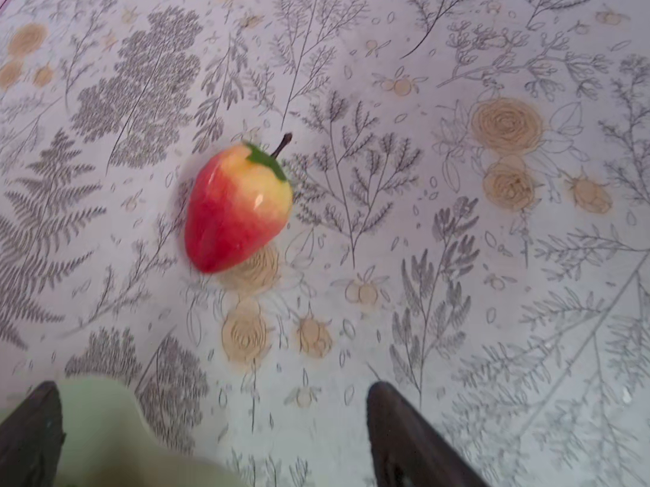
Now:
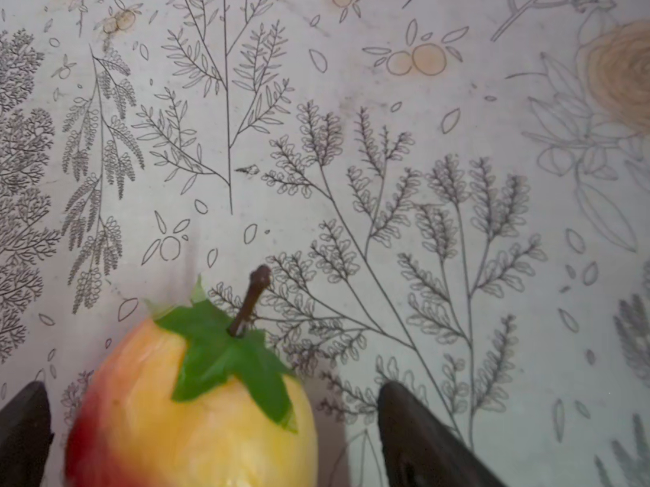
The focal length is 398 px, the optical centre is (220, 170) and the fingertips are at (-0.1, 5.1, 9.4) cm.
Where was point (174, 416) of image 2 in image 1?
[244, 165]
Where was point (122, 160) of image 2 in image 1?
[233, 92]
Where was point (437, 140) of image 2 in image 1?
[390, 125]
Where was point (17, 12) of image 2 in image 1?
out of view
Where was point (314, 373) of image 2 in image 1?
[298, 203]
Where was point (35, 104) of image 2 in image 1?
[192, 52]
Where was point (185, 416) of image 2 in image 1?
[248, 166]
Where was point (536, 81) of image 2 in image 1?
[448, 111]
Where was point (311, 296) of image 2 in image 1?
[306, 174]
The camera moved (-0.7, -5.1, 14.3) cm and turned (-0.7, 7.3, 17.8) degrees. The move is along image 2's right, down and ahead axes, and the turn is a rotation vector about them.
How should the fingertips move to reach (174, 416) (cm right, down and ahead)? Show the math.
Same point in image 1: (244, 165)
Lens distortion: small
Without the rotation = (244, 165) rotated by (0.7, -7.3, -17.8) degrees = (191, 161)
Shift in y = 161 − 416 = -255 px
Pixels from centre = 161 − 170 = -9 px
Depth = (focal length × move down − pixels from centre × move ahead) ÷ shift = (398 × (-5.1) − (-9) × 14.3) ÷ (-255) = (-2029.8 − (-128.7)) ÷ (-255) = -1901.1 ÷ (-255) = 7.5 cm
Right of the camera ≈ -0.8 cm
Down from the camera ≈ 4.3 cm
From the fingertips = (right, down, depth) − fingertips = (-0.8, 4.3, 7.5) − (-0.1, 5.1, 9.4) = (-0.7, -0.8, -1.9) cm
Between the fingers? maybe
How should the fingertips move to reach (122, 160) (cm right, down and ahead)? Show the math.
Same point in image 1: (233, 92)
Lens distortion: small, but non-square pixels can throw off triangulation
Depth ≈ 16.0 cm
Right of the camera = (x − centre x) × depth ÷ focal length = (122 − 220) × 16.0 ÷ 398 = -3.9 cm
Down from the camera = (y − centre y) × depth ÷ focal length = (160 − 170) × 16.0 ÷ 398 = -0.4 cm
From the fingertips = (right, down, depth) − fingertips = (-3.9, -0.4, 16.0) − (-0.1, 5.1, 9.4) = (-3.8, -5.5, 6.6) cm
Between the fingers? no
